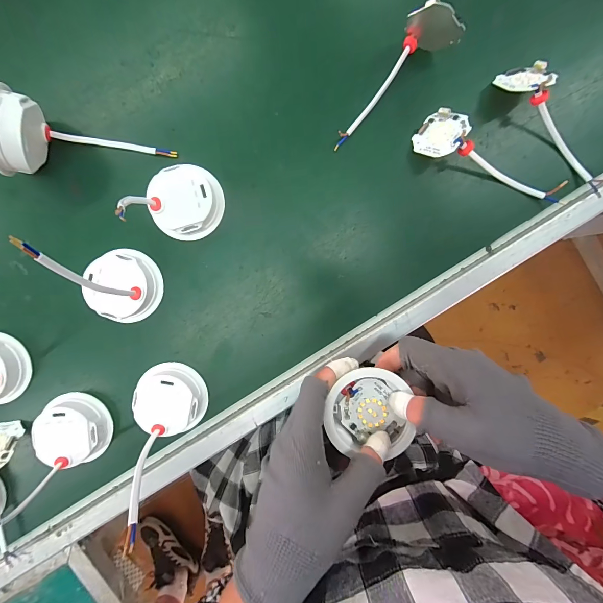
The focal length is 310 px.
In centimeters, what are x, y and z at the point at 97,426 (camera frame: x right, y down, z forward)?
(-20.4, 12.5, 32.4)

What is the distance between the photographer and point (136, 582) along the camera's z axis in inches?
16.12

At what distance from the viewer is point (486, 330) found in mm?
1119

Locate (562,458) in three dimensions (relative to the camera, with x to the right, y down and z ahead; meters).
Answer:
(0.156, 0.093, 0.188)

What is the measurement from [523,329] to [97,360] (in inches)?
50.49

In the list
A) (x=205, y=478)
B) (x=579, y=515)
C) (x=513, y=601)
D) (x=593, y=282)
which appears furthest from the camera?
(x=593, y=282)

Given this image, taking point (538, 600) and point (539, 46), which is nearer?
point (538, 600)

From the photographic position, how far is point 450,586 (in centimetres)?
18.5

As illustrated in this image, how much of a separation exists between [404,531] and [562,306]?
1.159m

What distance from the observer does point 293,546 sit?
200 mm

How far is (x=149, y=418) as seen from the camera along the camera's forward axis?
311 millimetres

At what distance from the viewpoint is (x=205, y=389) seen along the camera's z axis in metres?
0.331

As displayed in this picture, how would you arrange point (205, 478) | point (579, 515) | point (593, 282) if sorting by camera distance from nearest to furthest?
point (579, 515) → point (205, 478) → point (593, 282)

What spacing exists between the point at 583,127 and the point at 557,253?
2.902 ft

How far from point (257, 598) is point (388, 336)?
8.57 inches

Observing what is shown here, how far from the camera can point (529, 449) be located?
19.0 cm

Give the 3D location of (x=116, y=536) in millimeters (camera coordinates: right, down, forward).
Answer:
(-237, 301, 419)

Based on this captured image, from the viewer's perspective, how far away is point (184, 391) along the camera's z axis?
30.9 centimetres

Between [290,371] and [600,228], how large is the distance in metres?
0.687

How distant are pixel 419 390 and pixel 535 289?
1.087 metres

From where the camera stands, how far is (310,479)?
0.210 m

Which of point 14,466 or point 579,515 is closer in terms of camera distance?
point 579,515
